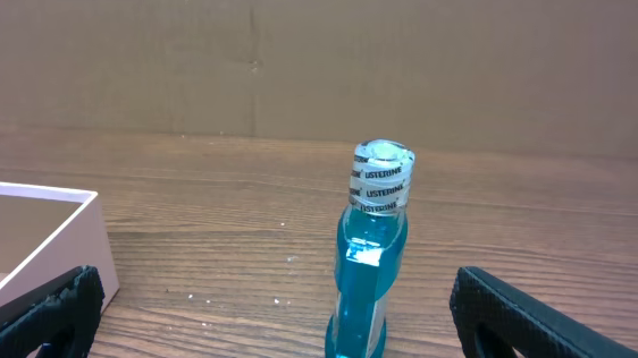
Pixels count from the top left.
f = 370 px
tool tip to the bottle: 4.5 inches
